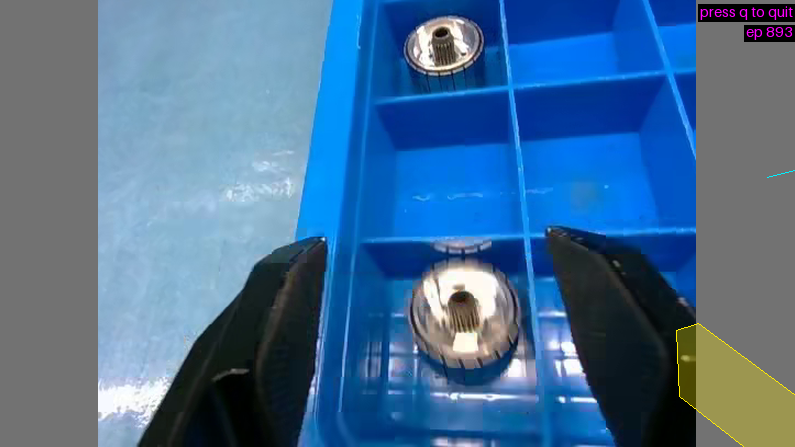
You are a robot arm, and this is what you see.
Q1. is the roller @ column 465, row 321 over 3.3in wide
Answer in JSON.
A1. {"result": false}

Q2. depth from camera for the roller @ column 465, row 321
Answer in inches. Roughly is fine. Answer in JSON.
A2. {"result_in": 6}

